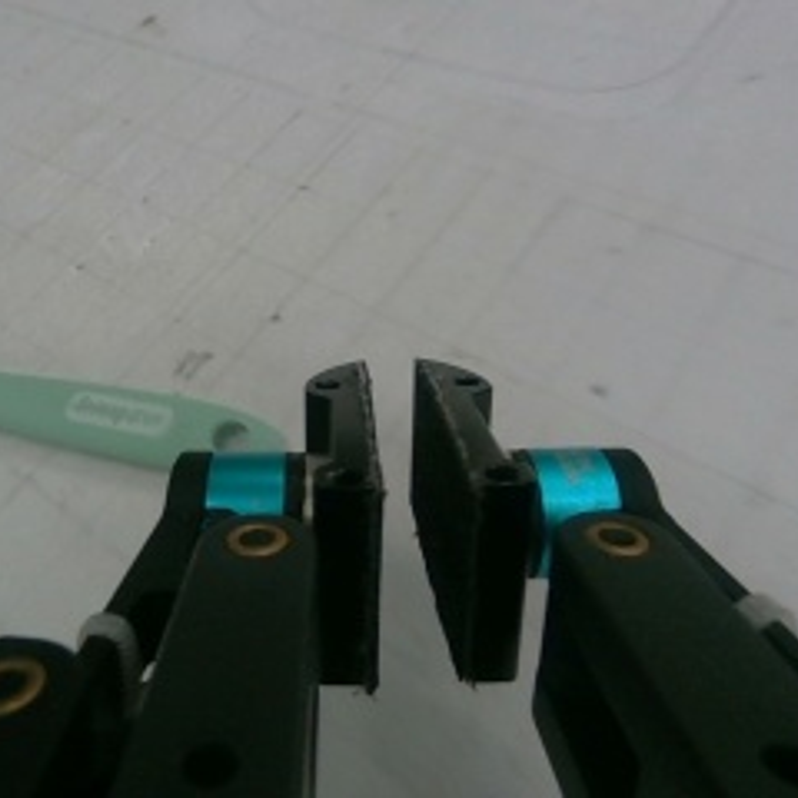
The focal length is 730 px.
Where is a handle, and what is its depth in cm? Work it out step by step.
Position in the image: (131, 423)
Opposite edges: (63, 444), (72, 381)
Apparent size = √((72 - 63)² + (444 - 381)²) = 64 px
Real size ≈ 1.4 cm
Depth = focal length × real size / apparent size = 730 × 1.4 / 64 = 16.0 cm
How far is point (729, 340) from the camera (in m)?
0.137
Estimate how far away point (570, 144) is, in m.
0.173
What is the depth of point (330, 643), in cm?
7.4
